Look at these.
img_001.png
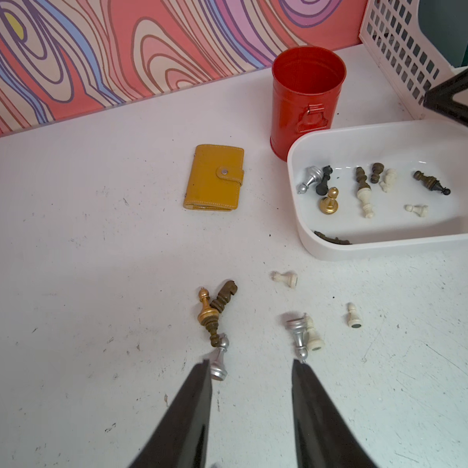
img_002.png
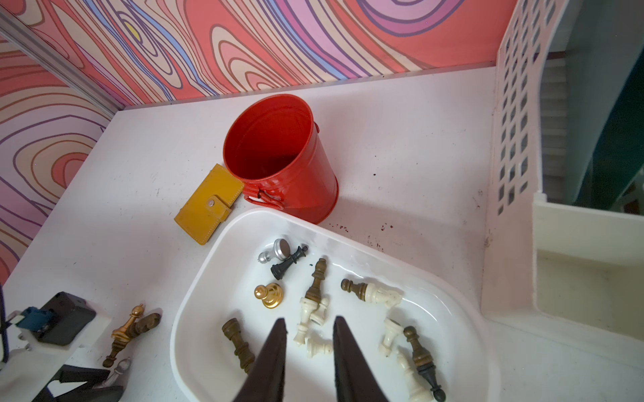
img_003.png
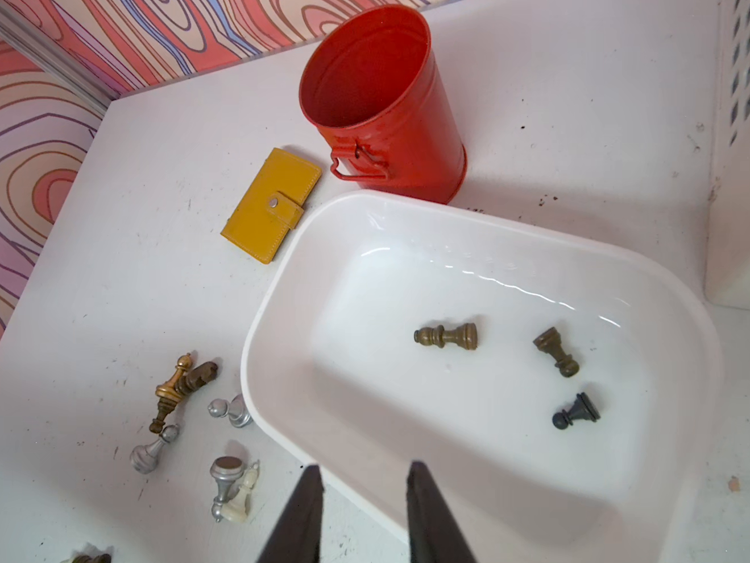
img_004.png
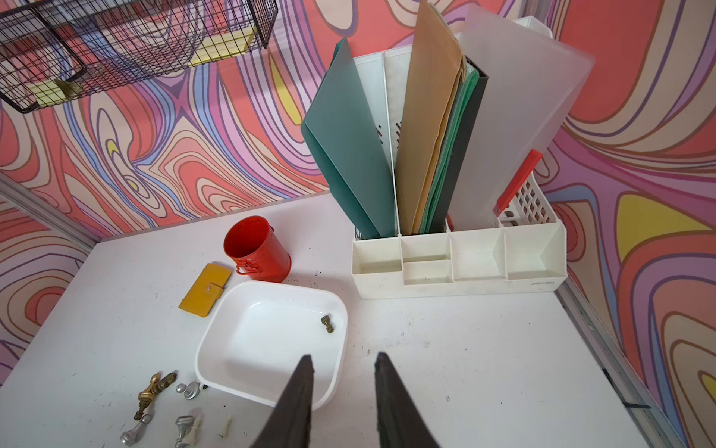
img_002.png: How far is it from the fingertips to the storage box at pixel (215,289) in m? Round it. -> 0.20m
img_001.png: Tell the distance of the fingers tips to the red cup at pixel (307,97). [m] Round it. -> 0.31m
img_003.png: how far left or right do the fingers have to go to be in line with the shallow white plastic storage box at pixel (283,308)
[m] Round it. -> 0.07m left
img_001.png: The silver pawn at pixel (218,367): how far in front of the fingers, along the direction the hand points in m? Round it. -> 0.12m
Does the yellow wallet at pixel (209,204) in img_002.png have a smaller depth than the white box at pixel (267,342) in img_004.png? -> yes
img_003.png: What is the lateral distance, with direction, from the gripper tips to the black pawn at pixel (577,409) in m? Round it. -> 0.12m right
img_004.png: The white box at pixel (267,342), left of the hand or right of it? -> left
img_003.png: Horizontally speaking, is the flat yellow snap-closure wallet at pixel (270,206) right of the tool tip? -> no
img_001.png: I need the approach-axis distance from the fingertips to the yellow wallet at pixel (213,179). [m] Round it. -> 0.31m
